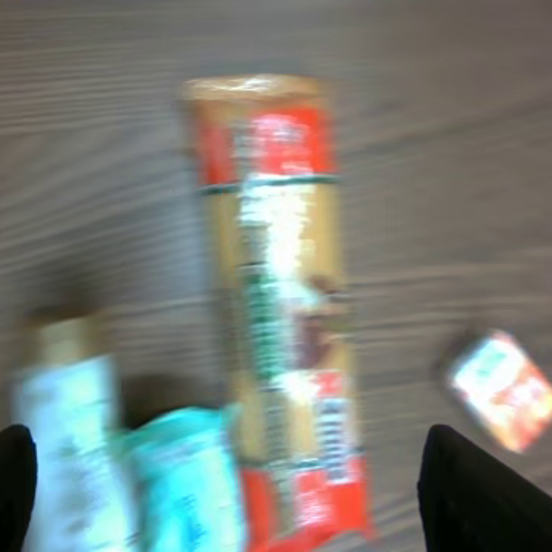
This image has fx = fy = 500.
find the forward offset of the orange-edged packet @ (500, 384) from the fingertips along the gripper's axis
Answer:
20.3 cm
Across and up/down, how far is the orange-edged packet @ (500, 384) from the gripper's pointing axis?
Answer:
right: 19.2 cm, down: 14.3 cm
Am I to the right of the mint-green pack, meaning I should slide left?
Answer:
yes
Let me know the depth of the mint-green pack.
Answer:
30.9 cm
